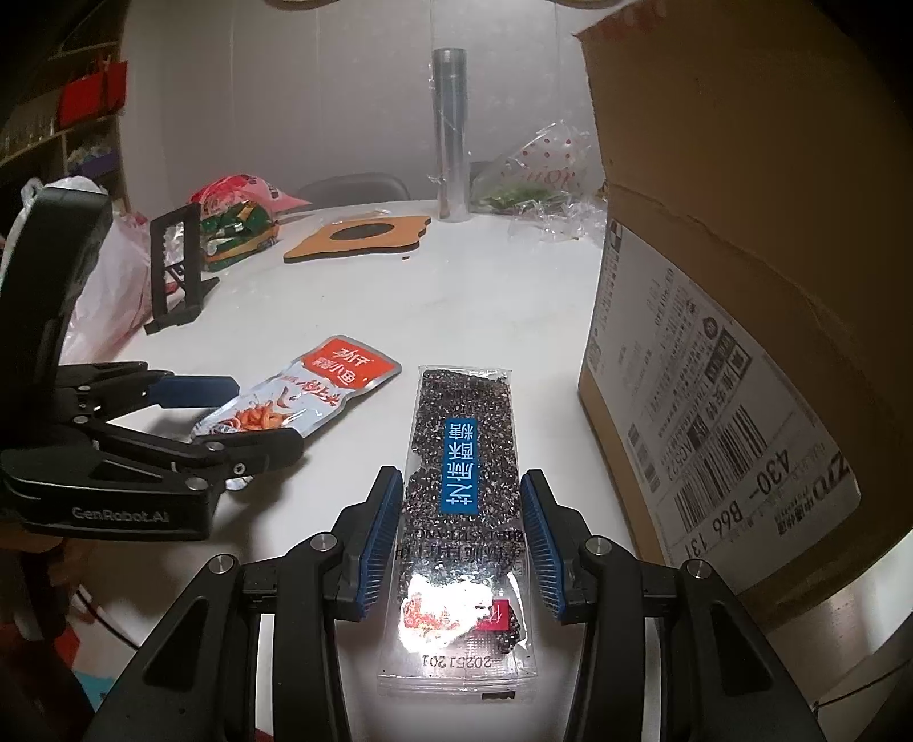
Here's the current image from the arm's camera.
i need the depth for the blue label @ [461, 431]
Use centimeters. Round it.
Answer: Depth: 14 cm.
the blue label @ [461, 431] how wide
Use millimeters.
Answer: That'd be about 13 mm.
